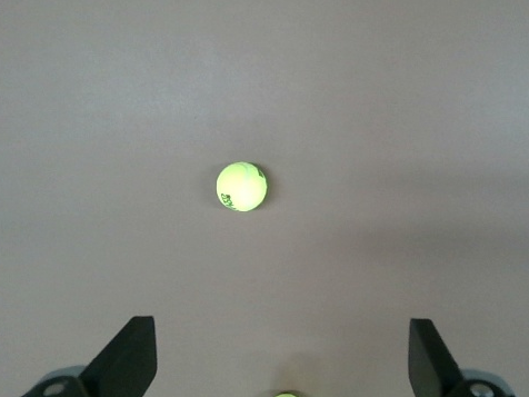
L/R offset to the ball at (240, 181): left by 82 millimeters
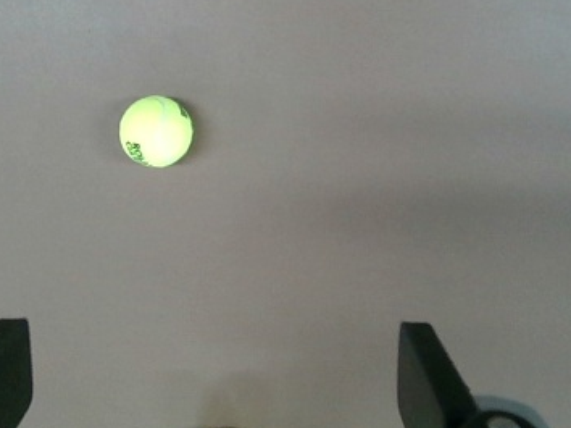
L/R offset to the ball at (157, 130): left by 79 millimeters
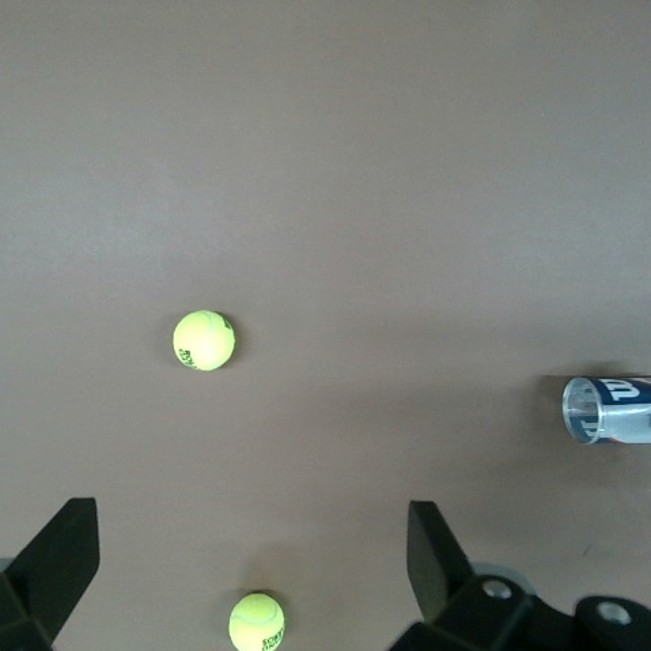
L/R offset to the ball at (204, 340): left by 79 millimeters
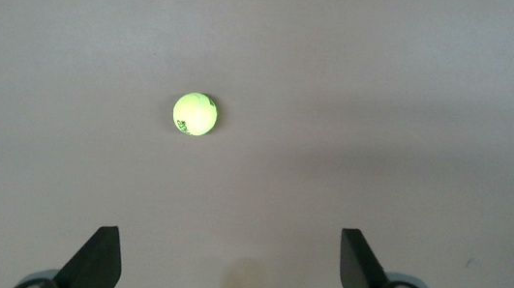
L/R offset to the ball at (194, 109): left by 82 millimeters
